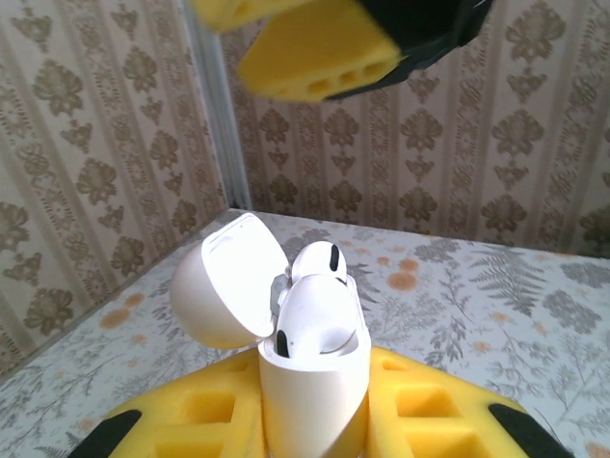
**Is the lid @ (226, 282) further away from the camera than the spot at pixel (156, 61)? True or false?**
false

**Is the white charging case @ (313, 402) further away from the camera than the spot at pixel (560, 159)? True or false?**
false

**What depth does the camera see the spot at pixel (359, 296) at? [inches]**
20.3 in

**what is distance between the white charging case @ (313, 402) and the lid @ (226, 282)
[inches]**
1.0 in

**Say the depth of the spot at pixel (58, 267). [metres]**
0.531 m

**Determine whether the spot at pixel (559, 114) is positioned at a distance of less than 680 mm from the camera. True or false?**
true

